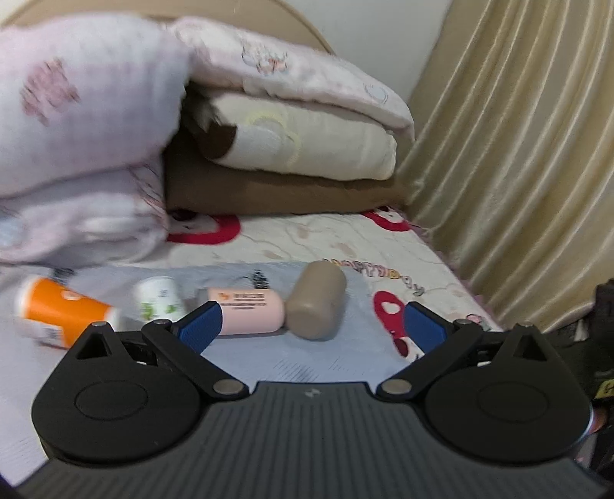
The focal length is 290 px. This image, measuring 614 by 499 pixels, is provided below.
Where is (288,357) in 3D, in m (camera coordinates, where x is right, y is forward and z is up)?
(-0.030, 0.369, -0.165)

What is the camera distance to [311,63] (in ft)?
1.712

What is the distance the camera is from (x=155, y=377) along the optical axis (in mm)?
58

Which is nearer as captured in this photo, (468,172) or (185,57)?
(185,57)

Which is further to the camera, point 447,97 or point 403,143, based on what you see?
point 403,143

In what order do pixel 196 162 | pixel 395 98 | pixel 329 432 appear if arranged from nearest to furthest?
pixel 329 432 < pixel 196 162 < pixel 395 98

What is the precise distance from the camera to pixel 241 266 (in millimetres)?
470

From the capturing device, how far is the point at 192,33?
39.0 cm

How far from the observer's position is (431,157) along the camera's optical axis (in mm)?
1174

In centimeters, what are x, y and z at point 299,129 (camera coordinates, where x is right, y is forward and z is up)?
(-2.2, 53.6, 21.4)

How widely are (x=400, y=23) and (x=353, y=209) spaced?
88.9 cm

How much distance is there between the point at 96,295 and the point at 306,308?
0.307 metres

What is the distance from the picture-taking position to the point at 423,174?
4.001ft

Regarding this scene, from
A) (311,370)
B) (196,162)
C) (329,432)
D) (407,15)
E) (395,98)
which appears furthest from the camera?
(407,15)

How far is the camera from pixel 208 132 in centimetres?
46.3

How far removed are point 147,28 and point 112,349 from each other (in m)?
0.416

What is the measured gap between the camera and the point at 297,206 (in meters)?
0.662

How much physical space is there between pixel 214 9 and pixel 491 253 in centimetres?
117.7

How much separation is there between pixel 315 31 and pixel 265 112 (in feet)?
1.814

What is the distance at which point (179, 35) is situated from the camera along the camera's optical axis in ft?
1.208

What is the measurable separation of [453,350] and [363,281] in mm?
516

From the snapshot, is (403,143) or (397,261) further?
(403,143)

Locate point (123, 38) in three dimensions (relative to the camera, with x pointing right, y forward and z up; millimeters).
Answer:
(-239, 239, 256)
